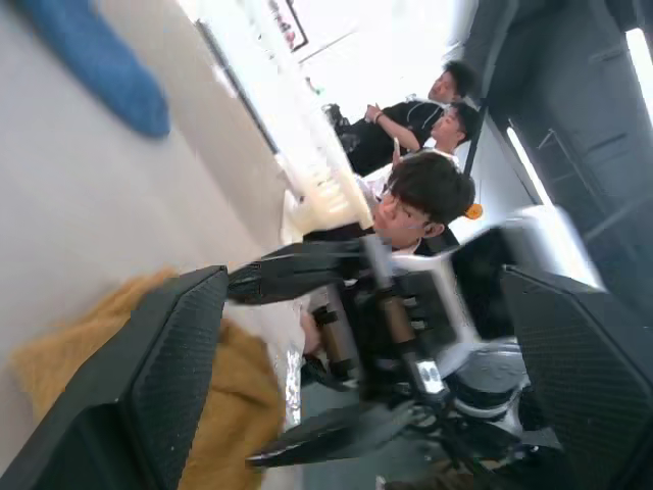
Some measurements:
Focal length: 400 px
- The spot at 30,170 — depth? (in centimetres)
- Approximately 15.8 cm.
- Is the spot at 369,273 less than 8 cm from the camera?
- Nope
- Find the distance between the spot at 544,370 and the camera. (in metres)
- The depth is 0.083 m.
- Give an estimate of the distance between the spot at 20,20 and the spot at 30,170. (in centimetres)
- It's about 9.7 cm.
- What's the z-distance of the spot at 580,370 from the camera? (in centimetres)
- The depth is 7.0 cm.
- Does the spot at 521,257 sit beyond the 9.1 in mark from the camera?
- Nope
